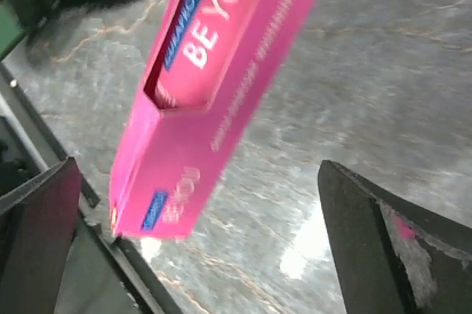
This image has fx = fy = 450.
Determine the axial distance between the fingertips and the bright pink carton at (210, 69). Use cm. 2.1 centimeters
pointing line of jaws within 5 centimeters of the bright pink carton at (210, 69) yes
